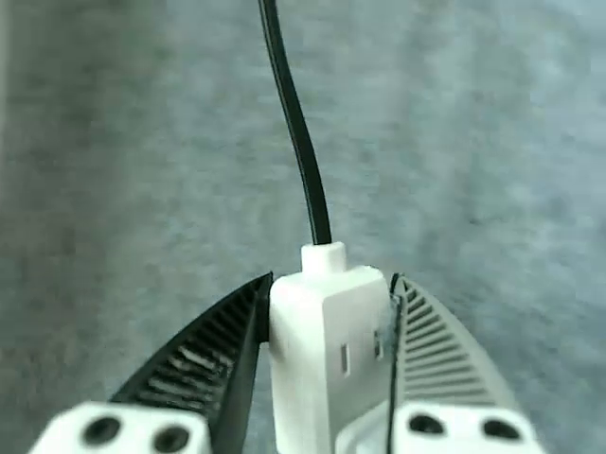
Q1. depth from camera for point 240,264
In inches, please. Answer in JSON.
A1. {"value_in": 7.1}

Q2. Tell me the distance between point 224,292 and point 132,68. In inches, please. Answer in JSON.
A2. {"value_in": 4.4}

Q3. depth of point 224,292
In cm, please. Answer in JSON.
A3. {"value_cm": 18.3}

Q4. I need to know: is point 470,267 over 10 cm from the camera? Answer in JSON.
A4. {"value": true}

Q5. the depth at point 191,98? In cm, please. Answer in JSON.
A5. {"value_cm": 18.4}

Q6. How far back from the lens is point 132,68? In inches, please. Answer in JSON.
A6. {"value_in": 7.8}

